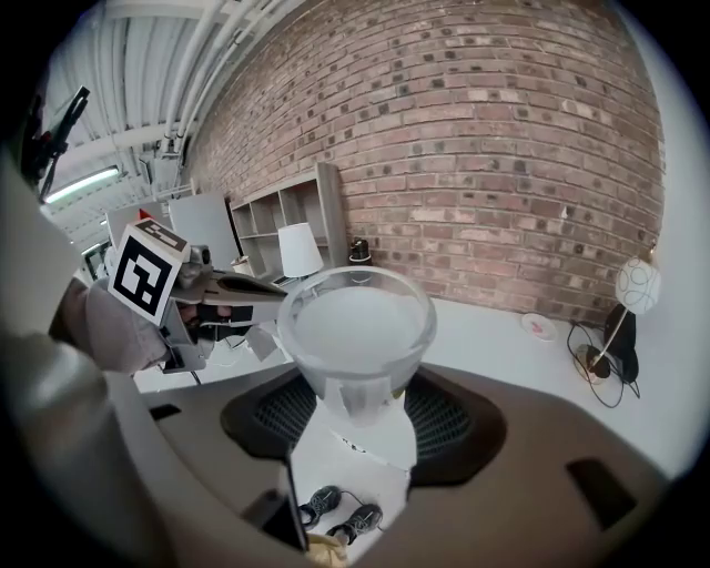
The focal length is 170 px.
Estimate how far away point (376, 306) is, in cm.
7.0
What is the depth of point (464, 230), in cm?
51.0
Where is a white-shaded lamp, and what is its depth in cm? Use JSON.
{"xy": [302, 259], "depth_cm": 56.1}
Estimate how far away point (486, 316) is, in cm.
53.5
